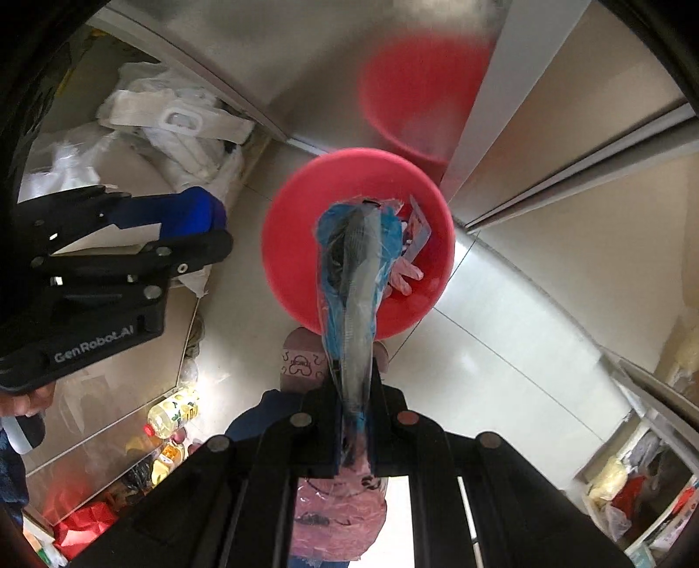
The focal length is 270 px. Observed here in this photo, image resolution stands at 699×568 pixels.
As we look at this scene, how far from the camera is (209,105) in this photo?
0.250 meters

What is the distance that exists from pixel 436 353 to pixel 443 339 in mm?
33

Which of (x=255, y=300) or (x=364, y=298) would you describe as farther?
(x=255, y=300)

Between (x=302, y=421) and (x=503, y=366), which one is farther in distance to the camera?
(x=503, y=366)

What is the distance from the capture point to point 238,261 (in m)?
0.527

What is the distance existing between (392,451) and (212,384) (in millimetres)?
686

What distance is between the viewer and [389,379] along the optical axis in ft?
1.754

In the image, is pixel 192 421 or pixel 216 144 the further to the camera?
pixel 192 421

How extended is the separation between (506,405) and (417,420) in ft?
1.964

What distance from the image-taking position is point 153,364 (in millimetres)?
448

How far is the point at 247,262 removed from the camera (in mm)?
523

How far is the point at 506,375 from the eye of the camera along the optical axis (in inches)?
19.91

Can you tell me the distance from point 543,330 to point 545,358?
71 millimetres

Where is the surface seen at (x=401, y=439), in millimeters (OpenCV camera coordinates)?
(15, 42, 70)

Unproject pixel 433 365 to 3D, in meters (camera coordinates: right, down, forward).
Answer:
(0.166, 0.141, 0.519)

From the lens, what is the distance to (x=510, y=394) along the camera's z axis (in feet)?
1.672

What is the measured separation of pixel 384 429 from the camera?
0.242 feet

